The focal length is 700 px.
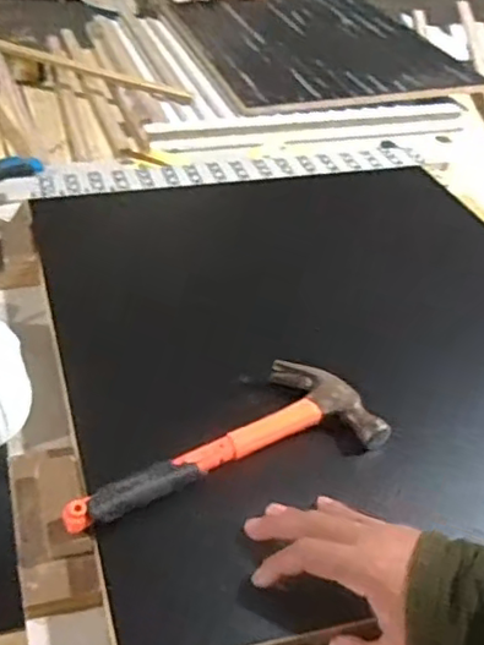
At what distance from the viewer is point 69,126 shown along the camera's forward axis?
1.093 meters

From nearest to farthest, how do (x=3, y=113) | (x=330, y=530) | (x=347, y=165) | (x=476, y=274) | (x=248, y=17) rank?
(x=330, y=530) → (x=476, y=274) → (x=347, y=165) → (x=3, y=113) → (x=248, y=17)

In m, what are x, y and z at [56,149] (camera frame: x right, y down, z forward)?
(-0.277, -0.257, 1.044)

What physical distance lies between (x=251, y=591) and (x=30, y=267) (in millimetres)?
424

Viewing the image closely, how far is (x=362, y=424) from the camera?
0.557m

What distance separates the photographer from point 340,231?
852 millimetres

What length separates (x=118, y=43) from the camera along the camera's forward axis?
4.347 feet

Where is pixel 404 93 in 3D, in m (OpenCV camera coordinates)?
(0.266, -0.377, 1.227)

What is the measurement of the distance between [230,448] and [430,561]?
162 mm

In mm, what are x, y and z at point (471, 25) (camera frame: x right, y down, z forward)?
(475, -622, 1581)

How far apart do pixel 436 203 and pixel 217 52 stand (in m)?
0.588

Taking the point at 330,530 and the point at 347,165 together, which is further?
the point at 347,165

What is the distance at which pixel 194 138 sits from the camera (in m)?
1.025

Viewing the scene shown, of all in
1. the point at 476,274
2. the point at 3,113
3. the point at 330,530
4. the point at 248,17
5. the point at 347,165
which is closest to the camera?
the point at 330,530

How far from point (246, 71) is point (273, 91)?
6.9 cm

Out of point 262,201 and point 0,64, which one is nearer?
point 262,201

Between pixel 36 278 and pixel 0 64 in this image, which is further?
pixel 0 64

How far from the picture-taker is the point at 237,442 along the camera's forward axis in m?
0.531

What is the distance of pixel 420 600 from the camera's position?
1.384ft

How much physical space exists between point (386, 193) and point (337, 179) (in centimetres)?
6.5

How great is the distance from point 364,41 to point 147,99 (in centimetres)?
48.4

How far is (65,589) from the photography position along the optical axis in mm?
456

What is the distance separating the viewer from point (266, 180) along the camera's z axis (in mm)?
909
